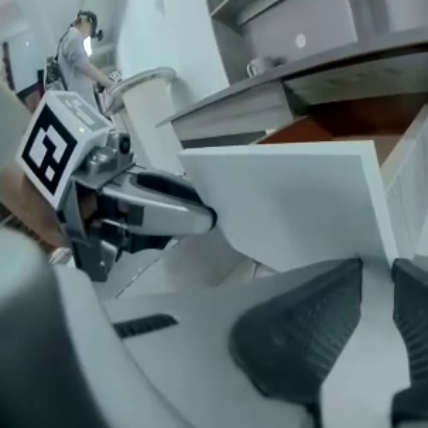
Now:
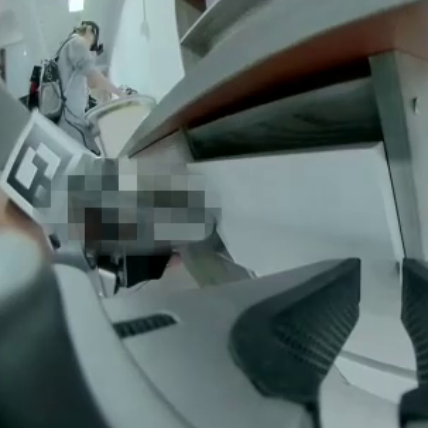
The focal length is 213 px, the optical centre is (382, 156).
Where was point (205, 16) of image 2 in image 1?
out of view
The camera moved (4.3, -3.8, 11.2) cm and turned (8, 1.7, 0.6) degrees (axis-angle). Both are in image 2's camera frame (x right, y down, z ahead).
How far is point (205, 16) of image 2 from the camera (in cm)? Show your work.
In image 1: out of view, so can't triangulate
Estimated depth ≈ 46.1 cm
